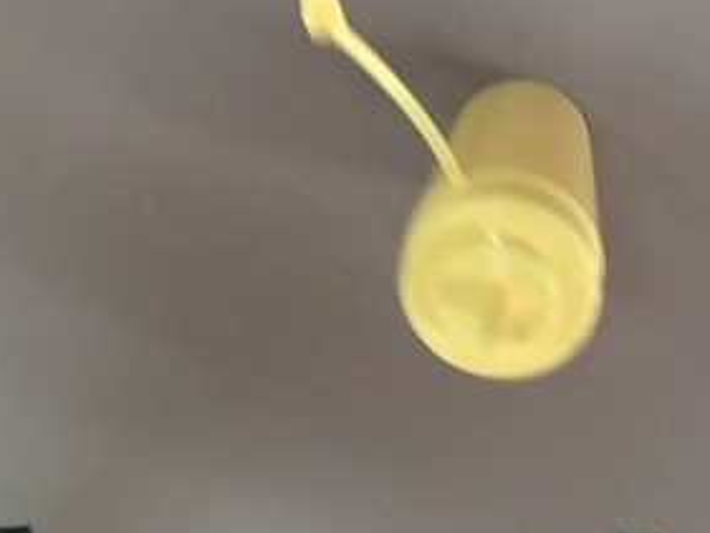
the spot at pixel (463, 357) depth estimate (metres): 0.308
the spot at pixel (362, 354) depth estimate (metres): 0.511
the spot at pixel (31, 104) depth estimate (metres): 0.489
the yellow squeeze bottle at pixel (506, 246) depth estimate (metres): 0.291
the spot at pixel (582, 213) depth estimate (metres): 0.305
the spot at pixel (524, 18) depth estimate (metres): 0.426
